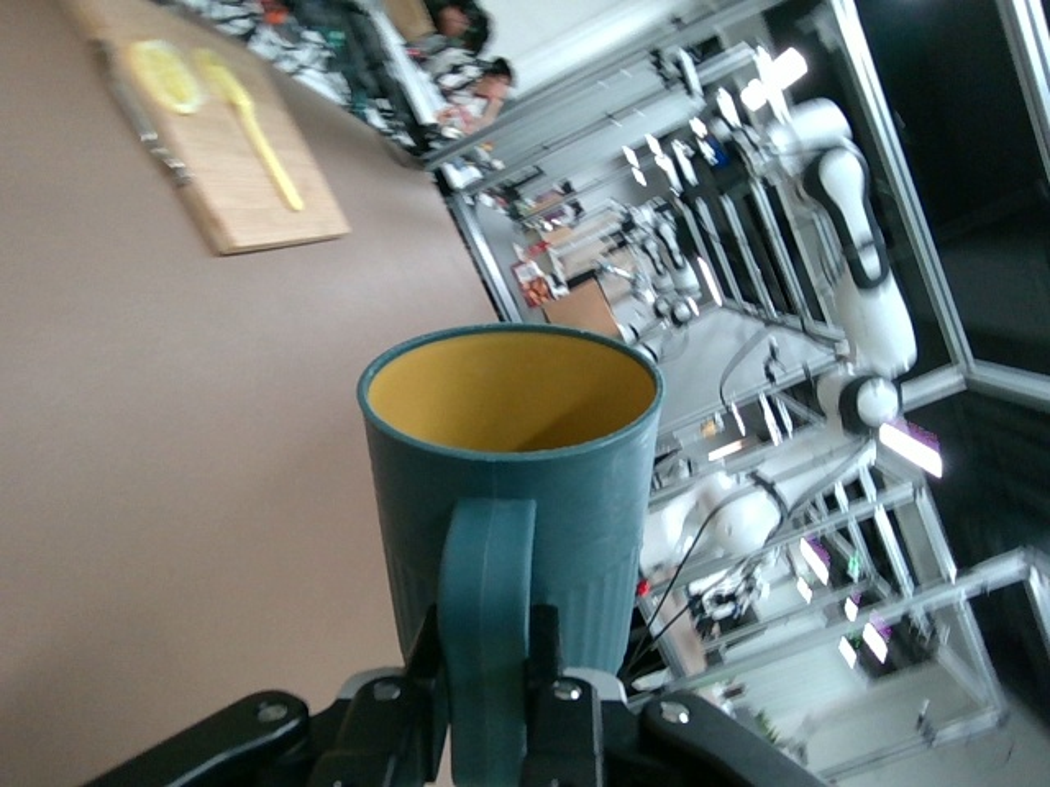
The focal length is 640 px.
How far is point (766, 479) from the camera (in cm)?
118.8
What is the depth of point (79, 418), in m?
0.336
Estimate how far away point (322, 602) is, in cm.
47.2
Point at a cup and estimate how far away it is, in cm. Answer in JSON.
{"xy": [512, 433], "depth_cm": 21.2}
